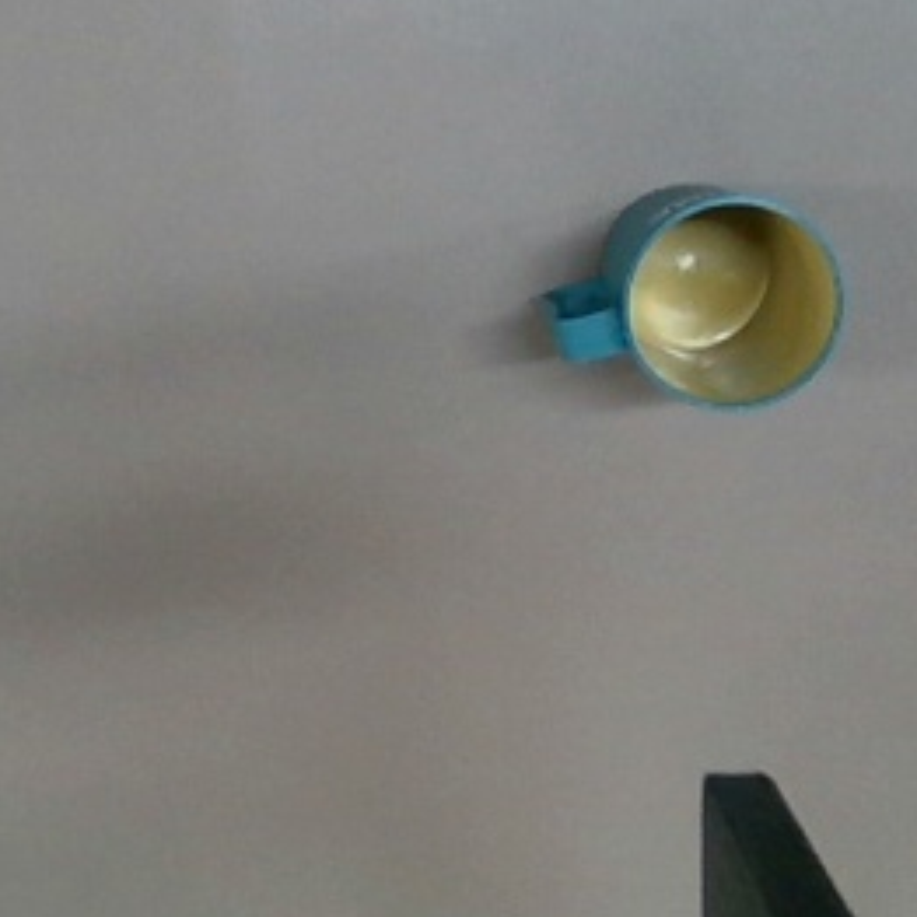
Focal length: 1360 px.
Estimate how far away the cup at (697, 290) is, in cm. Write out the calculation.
Real size: about 9.1 cm
Edge pixels: (665, 386), (732, 191)
Size in the image = sqrt((732 - 665)^2 + (386 - 191)^2) = 206 px
Depth = focal length * real size / size in the image = 1360 * 9.1 / 206 = 60.1 cm
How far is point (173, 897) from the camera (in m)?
0.654
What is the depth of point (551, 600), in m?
0.626
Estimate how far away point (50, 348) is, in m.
0.607
